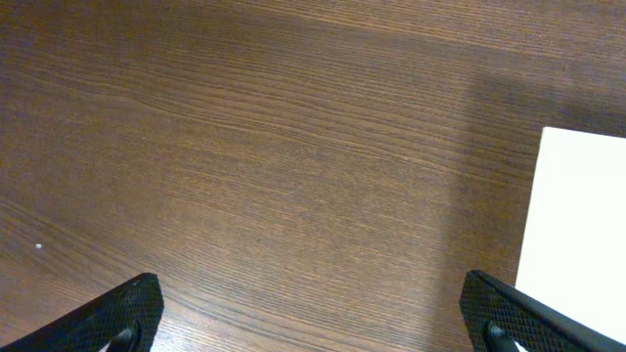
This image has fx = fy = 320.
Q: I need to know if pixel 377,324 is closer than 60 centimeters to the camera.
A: yep
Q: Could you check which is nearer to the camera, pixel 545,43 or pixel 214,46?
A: pixel 545,43
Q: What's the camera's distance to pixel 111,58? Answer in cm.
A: 30.6 centimeters
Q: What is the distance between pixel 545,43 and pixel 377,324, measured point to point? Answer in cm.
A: 25.6 centimeters
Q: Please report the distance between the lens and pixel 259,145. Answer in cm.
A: 27.5 centimeters
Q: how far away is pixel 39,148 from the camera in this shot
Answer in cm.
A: 31.0 centimeters
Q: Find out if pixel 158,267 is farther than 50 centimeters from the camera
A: nope
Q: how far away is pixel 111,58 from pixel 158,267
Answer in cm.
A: 20.6 centimeters
